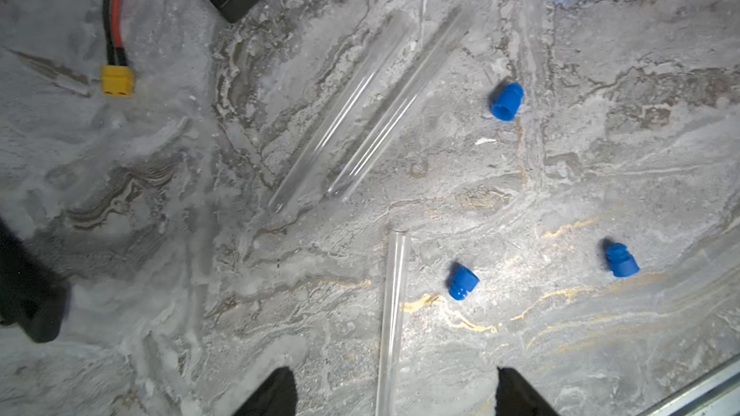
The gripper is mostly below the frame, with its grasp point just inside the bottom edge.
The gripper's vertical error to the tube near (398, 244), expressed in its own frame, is 0.9 in down.
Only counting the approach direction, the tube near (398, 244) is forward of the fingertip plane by 4.8 in.
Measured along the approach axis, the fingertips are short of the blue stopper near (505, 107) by 6.0 in.
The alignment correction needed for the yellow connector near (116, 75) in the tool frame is 6.8 in left and 3.1 in up.
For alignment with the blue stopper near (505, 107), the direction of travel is right.
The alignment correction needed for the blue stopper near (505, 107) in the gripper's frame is 2.9 in right and 2.4 in up.
